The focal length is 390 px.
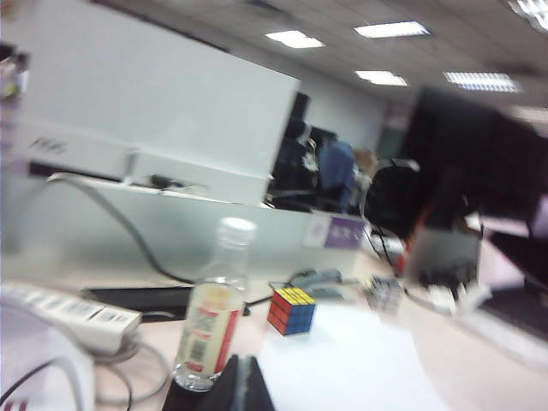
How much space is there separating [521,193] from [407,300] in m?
0.87

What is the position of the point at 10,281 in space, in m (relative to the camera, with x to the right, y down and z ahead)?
(-0.423, 0.117, 0.609)

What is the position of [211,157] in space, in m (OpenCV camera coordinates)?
(-0.159, -0.112, 0.891)

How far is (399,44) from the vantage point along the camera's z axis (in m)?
5.35

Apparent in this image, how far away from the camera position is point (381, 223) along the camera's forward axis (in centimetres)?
129.8

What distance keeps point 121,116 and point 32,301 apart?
0.44 meters

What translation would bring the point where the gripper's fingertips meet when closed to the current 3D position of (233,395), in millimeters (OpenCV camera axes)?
(-1, 4, -8)

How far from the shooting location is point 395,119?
21.917 feet

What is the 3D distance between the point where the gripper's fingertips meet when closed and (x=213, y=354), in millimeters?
382

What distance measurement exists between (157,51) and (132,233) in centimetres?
38.3

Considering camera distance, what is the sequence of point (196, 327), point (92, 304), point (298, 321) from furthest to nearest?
1. point (298, 321)
2. point (92, 304)
3. point (196, 327)

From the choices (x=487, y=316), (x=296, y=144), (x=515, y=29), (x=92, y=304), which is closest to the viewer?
(x=92, y=304)

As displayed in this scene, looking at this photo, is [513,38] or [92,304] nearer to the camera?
[92,304]

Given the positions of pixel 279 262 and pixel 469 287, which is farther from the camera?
pixel 469 287

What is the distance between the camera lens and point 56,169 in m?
0.84

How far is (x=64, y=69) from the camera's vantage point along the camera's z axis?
0.76m

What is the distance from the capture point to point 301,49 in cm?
647.9

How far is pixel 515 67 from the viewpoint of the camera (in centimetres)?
501.4

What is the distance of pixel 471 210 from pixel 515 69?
4.71 meters

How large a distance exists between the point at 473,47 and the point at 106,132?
16.879 feet

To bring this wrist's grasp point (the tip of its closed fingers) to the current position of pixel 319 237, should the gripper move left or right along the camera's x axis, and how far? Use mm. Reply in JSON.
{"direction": "right", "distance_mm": 100}

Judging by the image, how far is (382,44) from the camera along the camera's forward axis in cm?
551.5

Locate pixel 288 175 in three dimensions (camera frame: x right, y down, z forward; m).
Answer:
(0.043, -0.201, 2.475)

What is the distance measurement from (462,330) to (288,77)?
0.69m

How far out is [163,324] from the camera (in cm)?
59.5

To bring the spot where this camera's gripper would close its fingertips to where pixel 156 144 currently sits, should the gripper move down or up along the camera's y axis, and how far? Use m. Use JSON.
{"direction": "up", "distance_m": 0.173}

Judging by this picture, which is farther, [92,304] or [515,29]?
[515,29]
